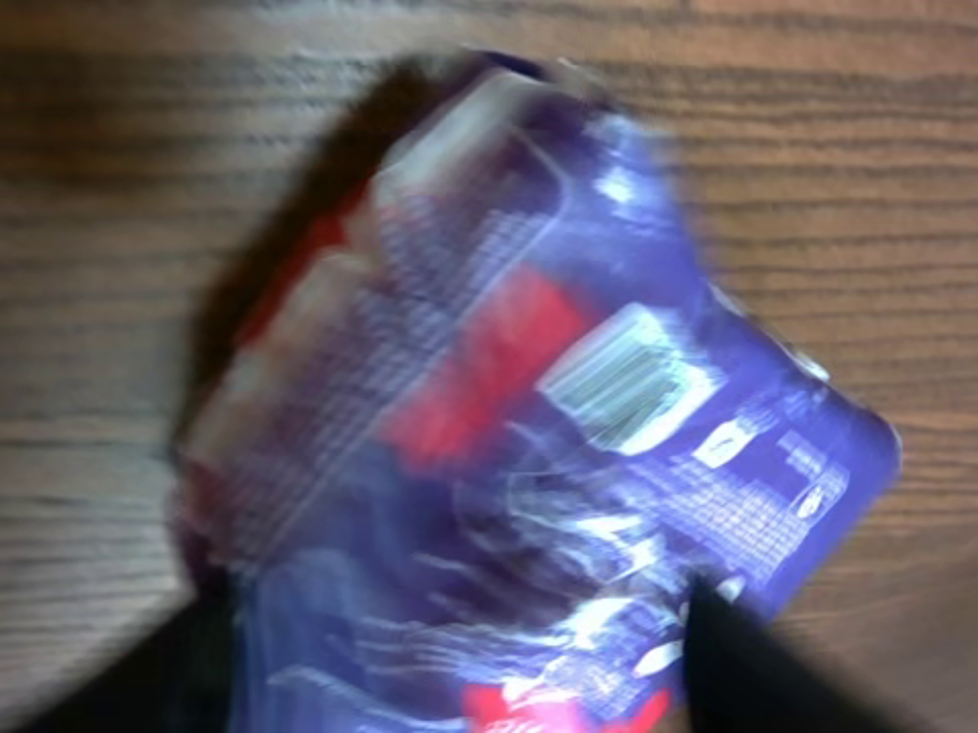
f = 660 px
Input: What's the grasp width for the barcode at (630, 383)? Tell me briefly.
Output: Measured across, the barcode at (630, 383) comes to 2.2 cm.
